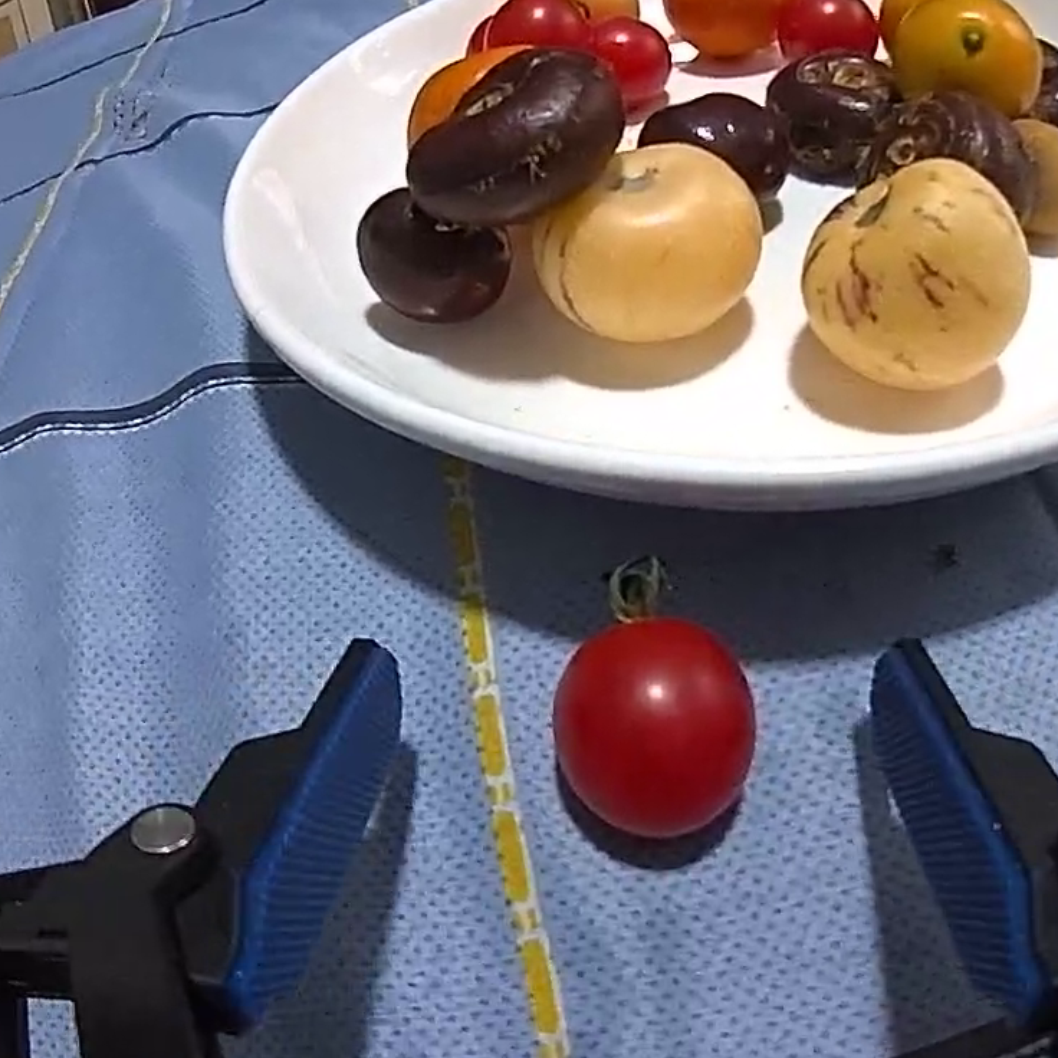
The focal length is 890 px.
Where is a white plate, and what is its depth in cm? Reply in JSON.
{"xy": [745, 413], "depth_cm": 16.2}
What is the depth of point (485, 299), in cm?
17.8
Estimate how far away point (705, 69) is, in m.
0.263
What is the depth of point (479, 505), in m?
0.166
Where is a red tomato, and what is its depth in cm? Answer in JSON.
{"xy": [657, 718], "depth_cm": 10.8}
